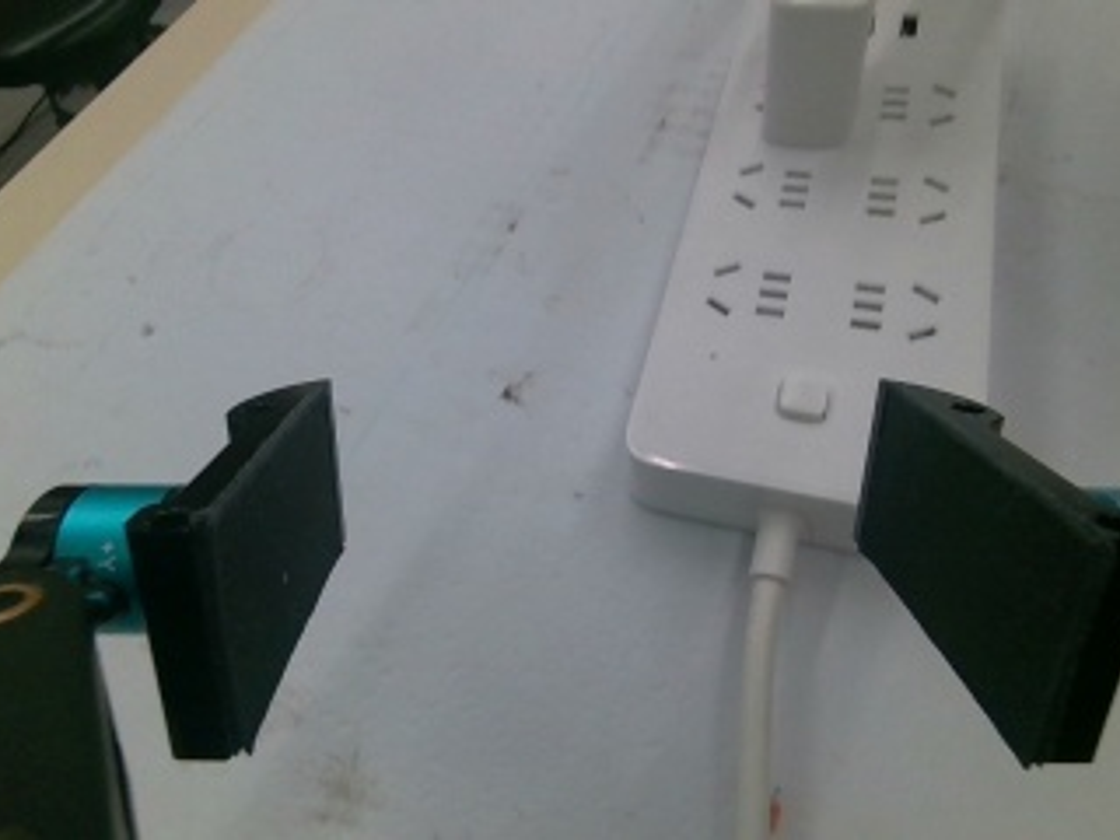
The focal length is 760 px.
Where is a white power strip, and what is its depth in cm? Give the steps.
Pixel: (827, 288)
Edge pixels: (691, 220), (989, 295)
Span in pixels = √((989 − 691)² + (295 − 220)²) = 307 px
Physical span ≈ 8.5 cm
Distance from the camera = focal length × physical span ÷ span in pixels = 760 × 8.5 ÷ 307 = 21.0 cm
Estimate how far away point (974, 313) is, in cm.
20.2
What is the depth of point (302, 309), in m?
0.289
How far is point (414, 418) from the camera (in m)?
0.254
